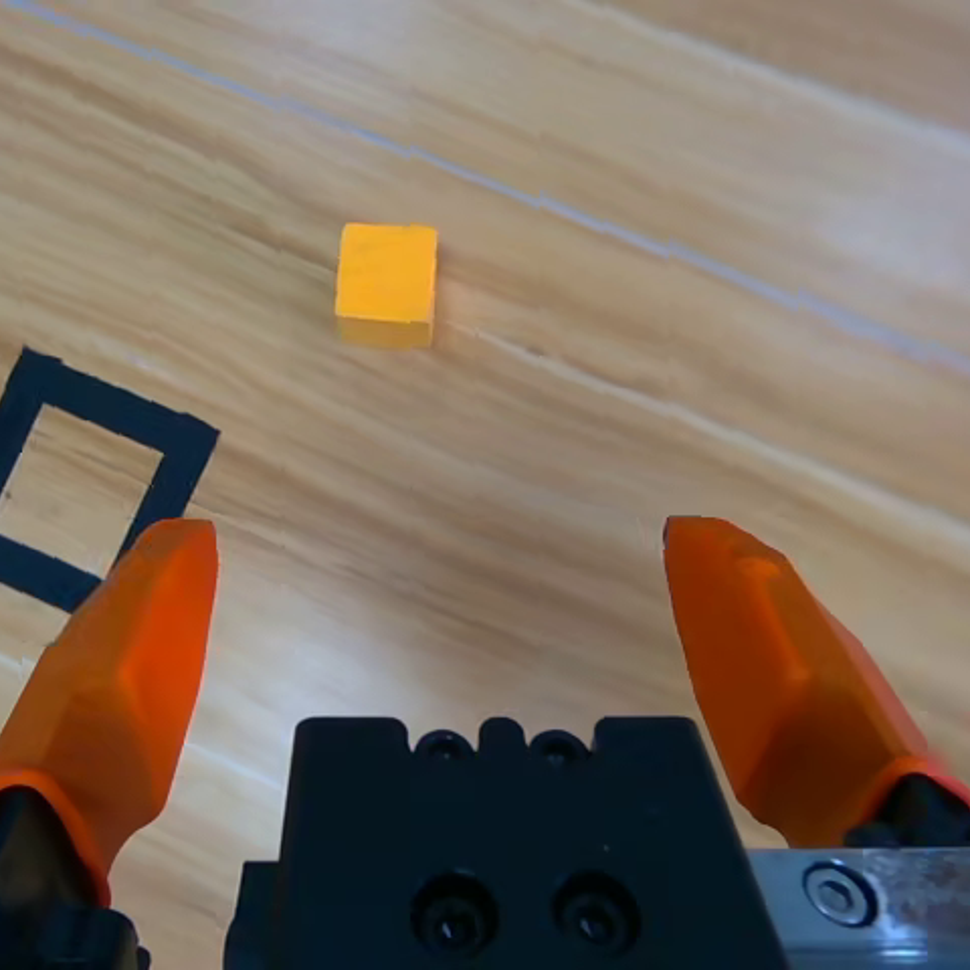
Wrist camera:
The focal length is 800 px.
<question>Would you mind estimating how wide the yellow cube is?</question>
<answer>4.0cm or so.</answer>
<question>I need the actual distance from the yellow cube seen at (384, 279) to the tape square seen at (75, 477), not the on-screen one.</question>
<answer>That's roughly 16.7cm.</answer>
